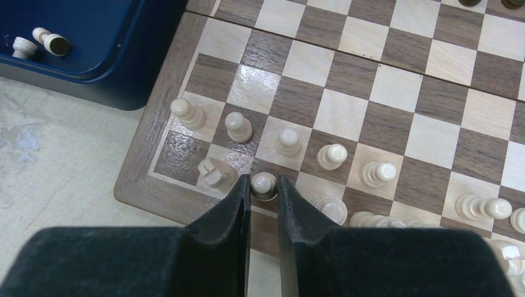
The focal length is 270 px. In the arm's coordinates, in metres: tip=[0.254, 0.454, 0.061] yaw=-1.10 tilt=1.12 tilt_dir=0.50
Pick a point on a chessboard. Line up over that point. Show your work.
Chessboard: at (407, 119)
Spot straight below the gripper: (264, 180)
Offset right in the image ≈ 0.092 m
Offset up in the image ≈ 0.043 m
Image right, in the arm's axes = (cos(yaw), sin(yaw)) = (cos(-1.10), sin(-1.10)) = (0.454, -0.891)
Image up, in the arm's axes = (-sin(yaw), cos(yaw)) = (0.891, 0.454)
Move = offset right × image right + offset up × image up = 0.092 × (0.454, -0.891) + 0.043 × (0.891, 0.454) = (0.080, -0.062) m
Goal = tip + move = (0.254, 0.454) + (0.080, -0.062) = (0.334, 0.392) m
Length of the move = √(0.080² + (-0.062)²) = 0.101 m
Lined up already (within 0.02 m)? 0.101 ≥ 0.02, so no
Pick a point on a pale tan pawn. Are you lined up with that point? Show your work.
Pale tan pawn: at (188, 112)
Spot straight below the gripper: (264, 180)
Offset right in the image ≈ -0.046 m
Offset up in the image ≈ 0.040 m
Image right, in the arm's axes = (cos(yaw), sin(yaw)) = (cos(-1.10), sin(-1.10)) = (0.454, -0.891)
Image up, in the arm's axes = (-sin(yaw), cos(yaw)) = (0.891, 0.454)
Move = offset right × image right + offset up × image up = -0.046 × (0.454, -0.891) + 0.040 × (0.891, 0.454) = (0.015, 0.059) m
Goal = tip + move = (0.254, 0.454) + (0.015, 0.059) = (0.269, 0.513) m
Length of the move = √(0.015² + 0.059²) = 0.061 m
Lined up (within 0.02 m)? 0.061 ≥ 0.02, so no
